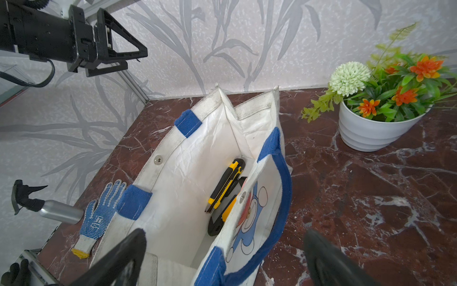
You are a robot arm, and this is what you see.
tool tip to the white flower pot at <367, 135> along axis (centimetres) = 23
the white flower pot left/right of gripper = right
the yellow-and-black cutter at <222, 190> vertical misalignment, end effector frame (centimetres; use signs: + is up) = -19
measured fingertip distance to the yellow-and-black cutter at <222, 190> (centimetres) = 31
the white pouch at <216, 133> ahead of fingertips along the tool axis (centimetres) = 24
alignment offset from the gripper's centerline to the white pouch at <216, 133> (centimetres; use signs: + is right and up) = (-2, -4)
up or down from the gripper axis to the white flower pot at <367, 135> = down
